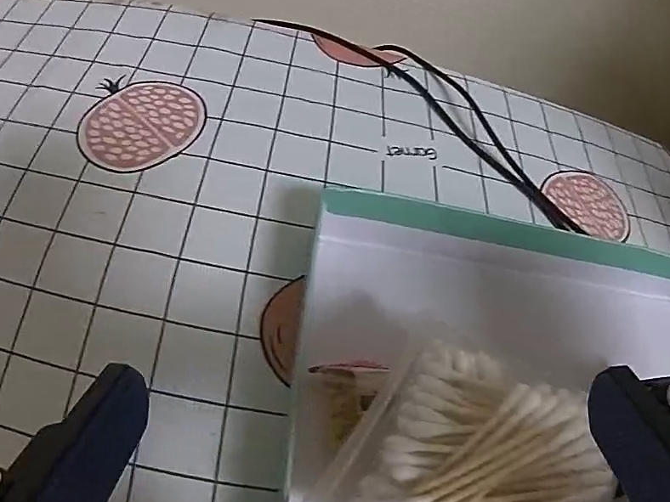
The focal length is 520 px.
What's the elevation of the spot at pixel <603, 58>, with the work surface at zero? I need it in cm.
1.9 cm
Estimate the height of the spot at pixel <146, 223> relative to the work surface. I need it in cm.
0.0 cm
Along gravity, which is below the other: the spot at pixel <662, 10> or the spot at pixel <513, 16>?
the spot at pixel <513, 16>
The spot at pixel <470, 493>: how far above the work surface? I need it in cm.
5.9 cm
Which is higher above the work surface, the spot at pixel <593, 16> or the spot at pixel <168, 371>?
the spot at pixel <593, 16>
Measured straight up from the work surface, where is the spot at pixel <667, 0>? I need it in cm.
9.5 cm
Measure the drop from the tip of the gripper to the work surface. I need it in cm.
6.8 cm
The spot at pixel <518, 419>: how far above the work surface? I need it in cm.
6.4 cm
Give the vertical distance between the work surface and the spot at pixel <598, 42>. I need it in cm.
3.1 cm
